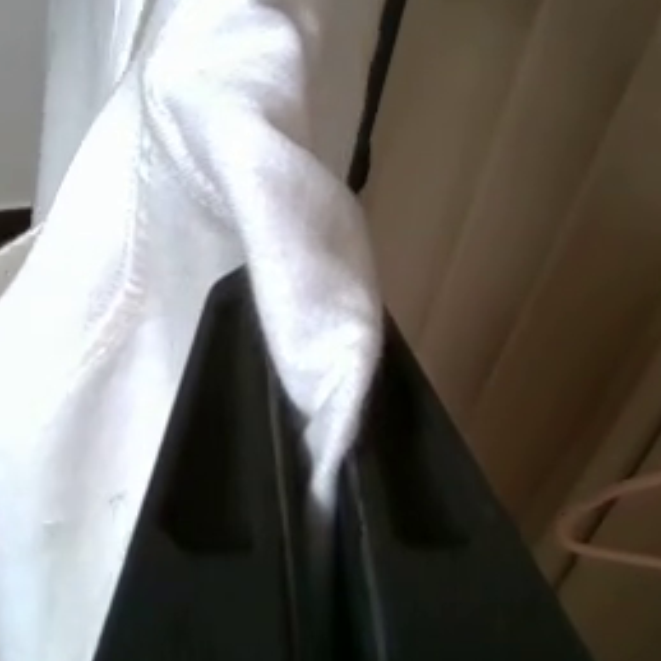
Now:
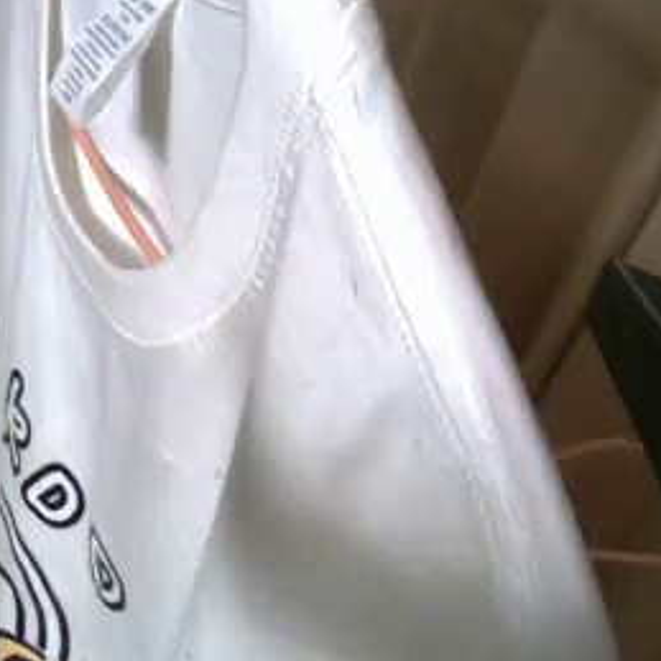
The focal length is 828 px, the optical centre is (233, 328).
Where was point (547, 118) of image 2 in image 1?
out of view
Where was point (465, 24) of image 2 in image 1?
[589, 7]
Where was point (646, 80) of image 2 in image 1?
out of view
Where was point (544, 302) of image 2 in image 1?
out of view
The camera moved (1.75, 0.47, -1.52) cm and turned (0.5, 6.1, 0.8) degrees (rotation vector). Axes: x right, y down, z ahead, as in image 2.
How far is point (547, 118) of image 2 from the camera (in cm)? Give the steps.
In image 1: out of view, so can't triangulate
Depth ≈ 83.4 cm
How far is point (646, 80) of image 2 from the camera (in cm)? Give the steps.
In image 1: out of view, so can't triangulate
Depth ≈ 72.8 cm
